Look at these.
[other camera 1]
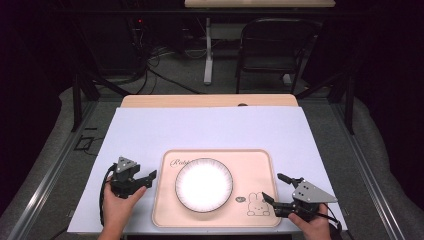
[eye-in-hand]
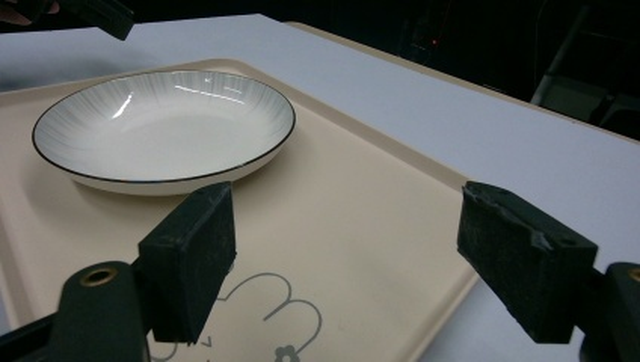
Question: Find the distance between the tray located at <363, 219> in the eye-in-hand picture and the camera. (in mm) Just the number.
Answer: 220

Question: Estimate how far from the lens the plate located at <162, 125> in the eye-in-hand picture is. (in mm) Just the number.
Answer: 292

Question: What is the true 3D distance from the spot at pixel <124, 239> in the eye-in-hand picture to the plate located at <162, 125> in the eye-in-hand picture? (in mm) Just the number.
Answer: 136

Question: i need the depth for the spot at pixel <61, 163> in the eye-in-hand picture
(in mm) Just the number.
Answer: 213

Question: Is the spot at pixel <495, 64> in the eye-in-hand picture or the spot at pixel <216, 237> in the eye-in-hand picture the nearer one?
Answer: spot at pixel <216, 237> in the eye-in-hand picture

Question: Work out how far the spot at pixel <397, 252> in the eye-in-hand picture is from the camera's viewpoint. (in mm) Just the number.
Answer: 199

